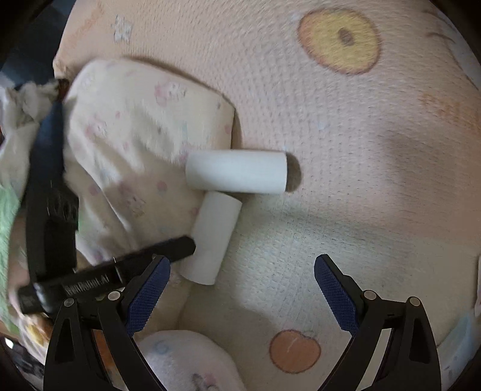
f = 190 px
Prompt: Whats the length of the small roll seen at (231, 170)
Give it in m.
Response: 0.096 m

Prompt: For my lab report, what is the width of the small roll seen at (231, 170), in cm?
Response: 4.0 cm

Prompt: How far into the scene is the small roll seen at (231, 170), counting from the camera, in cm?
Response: 16.7 cm

